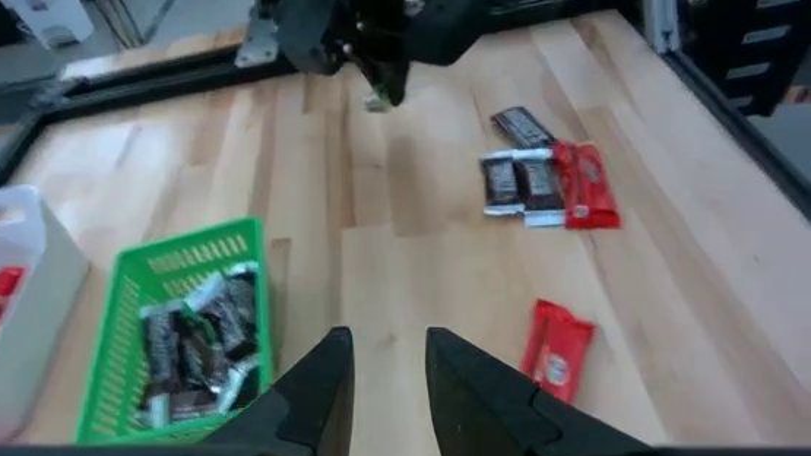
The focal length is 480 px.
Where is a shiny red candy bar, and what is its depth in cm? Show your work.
Position in the image: (592, 214)
Edges: (562, 189), (608, 181)
Size in the image = √((608 - 562)² + (189 - 181)²) = 47 px
Actual size ≈ 3.4 cm
Distance = focal length × actual size / size in the image = 480 × 3.4 / 47 = 34.7 cm
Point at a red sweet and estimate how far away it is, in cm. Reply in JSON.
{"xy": [558, 335], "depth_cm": 28.7}
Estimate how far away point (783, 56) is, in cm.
55.7
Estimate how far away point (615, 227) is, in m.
0.34
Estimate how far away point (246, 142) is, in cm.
50.8
